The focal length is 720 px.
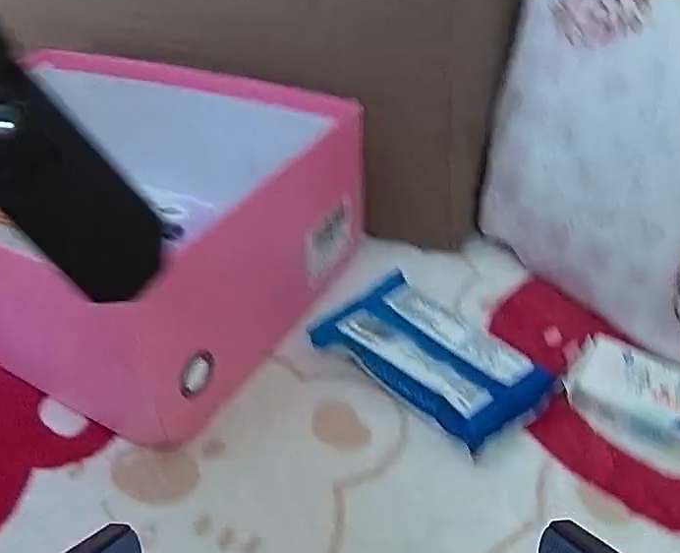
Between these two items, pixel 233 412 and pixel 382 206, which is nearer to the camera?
pixel 233 412

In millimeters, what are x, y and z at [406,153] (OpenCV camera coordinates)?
(43, -80, 470)

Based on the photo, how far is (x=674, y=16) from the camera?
345 mm

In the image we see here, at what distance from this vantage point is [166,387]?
338 mm

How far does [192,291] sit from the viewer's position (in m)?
0.332

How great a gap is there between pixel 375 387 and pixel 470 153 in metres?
0.178

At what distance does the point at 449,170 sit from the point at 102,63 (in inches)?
10.51

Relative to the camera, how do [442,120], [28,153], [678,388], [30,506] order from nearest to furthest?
1. [28,153]
2. [30,506]
3. [678,388]
4. [442,120]

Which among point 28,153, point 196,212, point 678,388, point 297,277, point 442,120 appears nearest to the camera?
point 28,153

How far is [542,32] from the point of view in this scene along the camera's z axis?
41.2 cm

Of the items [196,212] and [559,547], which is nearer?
[559,547]

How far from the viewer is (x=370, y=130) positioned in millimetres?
466

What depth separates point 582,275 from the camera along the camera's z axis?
0.434 meters

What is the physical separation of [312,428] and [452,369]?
80 mm

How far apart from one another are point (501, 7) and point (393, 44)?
0.252 feet

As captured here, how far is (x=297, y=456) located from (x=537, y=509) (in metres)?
0.122

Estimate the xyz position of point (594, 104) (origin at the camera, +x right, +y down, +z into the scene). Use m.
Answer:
(0.143, -0.100, 0.393)

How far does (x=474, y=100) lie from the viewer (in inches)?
18.29

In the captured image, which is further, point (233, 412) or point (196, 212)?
point (196, 212)

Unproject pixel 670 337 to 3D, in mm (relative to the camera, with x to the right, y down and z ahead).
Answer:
(198, 32, 408)

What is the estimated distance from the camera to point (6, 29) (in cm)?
59.9

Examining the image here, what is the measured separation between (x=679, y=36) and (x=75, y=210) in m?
0.344

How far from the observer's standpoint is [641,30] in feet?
1.182
